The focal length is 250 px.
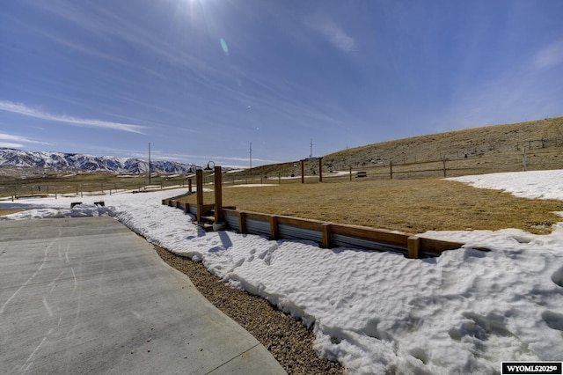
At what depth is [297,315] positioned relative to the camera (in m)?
3.32

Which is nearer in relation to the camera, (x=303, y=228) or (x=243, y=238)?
(x=303, y=228)

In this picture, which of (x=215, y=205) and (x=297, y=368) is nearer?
(x=297, y=368)

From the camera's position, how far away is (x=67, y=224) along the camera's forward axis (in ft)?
32.0

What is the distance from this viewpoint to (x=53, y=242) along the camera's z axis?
7109 millimetres

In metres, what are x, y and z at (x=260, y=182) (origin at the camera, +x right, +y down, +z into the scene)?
(-2.12, -0.50, 25.42)

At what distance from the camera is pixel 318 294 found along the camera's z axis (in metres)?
3.48

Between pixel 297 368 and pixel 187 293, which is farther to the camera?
pixel 187 293

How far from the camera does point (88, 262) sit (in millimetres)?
5496

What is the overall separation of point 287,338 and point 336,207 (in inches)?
170

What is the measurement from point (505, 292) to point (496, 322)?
14.5 inches

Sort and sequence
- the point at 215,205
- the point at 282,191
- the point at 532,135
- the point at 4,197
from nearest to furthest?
the point at 215,205
the point at 282,191
the point at 4,197
the point at 532,135

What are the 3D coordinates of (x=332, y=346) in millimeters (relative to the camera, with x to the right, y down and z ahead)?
(551, 1731, 2703)

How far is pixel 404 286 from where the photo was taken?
9.99 ft

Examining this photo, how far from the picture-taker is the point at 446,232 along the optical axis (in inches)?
147

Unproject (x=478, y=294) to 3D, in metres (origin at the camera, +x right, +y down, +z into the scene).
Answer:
(2.09, 1.13, 2.63)

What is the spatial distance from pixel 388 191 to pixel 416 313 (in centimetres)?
693

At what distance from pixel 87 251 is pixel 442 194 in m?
9.85

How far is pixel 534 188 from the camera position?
6.30m

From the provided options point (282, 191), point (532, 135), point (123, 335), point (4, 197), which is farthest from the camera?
point (532, 135)

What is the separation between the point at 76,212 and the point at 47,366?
12753 mm

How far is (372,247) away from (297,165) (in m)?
42.5

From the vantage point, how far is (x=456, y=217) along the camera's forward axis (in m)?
4.60
